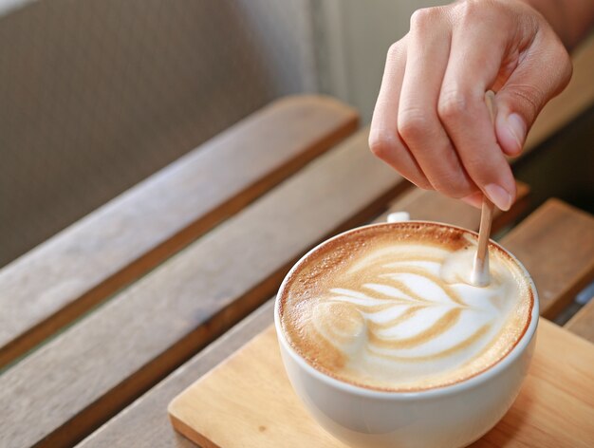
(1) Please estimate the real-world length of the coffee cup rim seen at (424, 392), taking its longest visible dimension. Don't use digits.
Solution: one hundred three millimetres
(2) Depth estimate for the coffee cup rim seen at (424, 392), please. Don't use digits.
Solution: four hundred ninety-three millimetres
